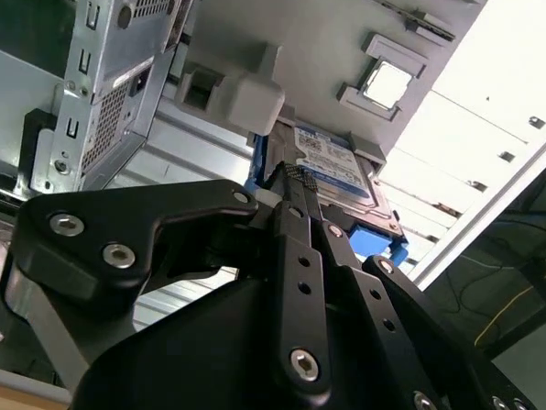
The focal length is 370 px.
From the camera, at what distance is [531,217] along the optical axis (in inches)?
53.32

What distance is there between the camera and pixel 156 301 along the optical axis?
1.670 ft

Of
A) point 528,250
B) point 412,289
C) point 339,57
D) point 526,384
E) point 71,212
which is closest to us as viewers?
point 71,212

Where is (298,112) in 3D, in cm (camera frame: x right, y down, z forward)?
(2.4, -8.9, 35.1)

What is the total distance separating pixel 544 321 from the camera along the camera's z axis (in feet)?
5.346

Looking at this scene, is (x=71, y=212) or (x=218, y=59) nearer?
(x=71, y=212)

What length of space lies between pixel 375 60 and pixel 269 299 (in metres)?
0.300

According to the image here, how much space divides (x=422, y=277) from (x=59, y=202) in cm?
47.1

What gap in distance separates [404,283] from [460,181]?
332mm

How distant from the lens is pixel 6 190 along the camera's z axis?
21.9 cm

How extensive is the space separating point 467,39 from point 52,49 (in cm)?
34.6

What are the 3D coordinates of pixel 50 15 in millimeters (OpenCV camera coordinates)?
(-175, -150, 282)

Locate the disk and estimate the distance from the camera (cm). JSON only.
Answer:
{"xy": [336, 167], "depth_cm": 28.9}

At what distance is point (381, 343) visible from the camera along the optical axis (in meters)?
0.076

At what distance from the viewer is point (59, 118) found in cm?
19.1

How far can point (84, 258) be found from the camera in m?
0.066

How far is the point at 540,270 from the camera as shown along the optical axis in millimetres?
1432

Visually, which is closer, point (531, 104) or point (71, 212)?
point (71, 212)
